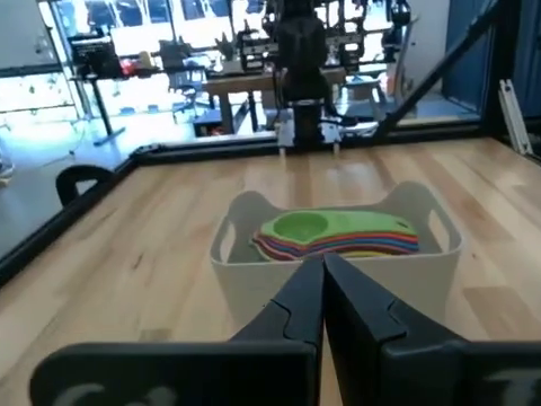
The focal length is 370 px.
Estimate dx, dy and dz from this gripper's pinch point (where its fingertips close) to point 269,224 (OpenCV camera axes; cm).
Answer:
(-1.5, -0.1, 21.6)

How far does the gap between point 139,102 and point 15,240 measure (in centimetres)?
246.2

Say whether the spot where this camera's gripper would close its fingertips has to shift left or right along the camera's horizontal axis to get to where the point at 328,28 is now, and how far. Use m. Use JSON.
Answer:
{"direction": "right", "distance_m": 0.070}

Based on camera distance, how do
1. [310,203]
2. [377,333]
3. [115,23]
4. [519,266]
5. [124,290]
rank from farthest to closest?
[115,23]
[310,203]
[124,290]
[519,266]
[377,333]

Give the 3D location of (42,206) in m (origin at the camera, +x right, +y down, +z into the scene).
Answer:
(-1.850, 0.033, 3.021)

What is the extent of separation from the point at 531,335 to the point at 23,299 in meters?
0.489

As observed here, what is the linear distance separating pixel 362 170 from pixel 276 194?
16.4cm

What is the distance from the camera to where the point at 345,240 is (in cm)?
29.8

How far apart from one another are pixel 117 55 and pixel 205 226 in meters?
4.175

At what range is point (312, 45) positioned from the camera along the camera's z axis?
50.0 centimetres

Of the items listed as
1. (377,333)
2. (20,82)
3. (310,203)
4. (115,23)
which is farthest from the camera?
(20,82)

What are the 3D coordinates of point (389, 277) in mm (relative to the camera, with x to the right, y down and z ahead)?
(88, 55, 265)

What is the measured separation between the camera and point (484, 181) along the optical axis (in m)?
0.532

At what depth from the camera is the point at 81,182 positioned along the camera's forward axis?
0.672m

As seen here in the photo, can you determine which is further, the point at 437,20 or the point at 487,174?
the point at 437,20

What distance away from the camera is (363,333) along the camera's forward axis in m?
0.064

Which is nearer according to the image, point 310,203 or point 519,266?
point 519,266

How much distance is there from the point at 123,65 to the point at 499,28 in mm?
4167

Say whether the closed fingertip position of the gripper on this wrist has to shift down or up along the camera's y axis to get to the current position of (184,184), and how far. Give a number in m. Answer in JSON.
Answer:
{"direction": "up", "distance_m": 0.053}

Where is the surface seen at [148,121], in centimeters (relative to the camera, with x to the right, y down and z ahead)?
(-156.3, -104.7, 474.9)

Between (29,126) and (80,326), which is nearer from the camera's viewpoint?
(80,326)

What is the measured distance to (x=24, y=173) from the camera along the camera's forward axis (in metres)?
3.891

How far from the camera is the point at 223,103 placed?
6.923 ft

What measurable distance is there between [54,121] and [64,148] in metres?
0.588

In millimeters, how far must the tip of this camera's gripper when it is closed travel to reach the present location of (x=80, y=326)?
325

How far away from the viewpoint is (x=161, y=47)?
12.891ft

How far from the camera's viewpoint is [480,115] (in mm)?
719
